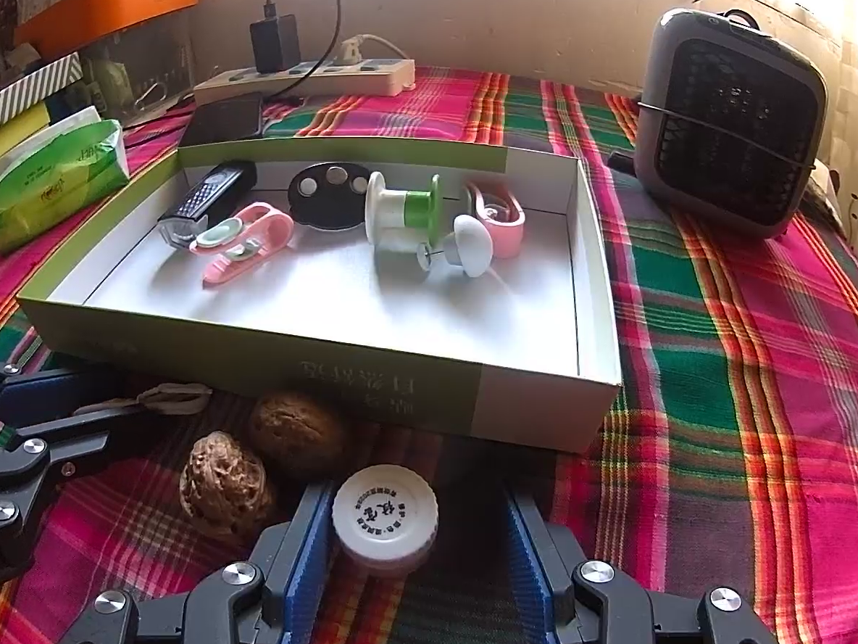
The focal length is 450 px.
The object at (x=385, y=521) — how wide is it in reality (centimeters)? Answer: I'd say 2.6 cm.
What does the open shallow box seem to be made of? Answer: Cardboard
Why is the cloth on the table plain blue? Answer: The cloth isn't plain blue; it has a colourful plaid pattern with pink, green and orange.
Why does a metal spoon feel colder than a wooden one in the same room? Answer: Metal conducts heat away from your hand faster than wood does.
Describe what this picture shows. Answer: Robot gripper jaws are near a white round cap and two walnuts on a plaid cloth, with an open shallow box of small items behind them and a power strip and a dark-fronted grey device further back.
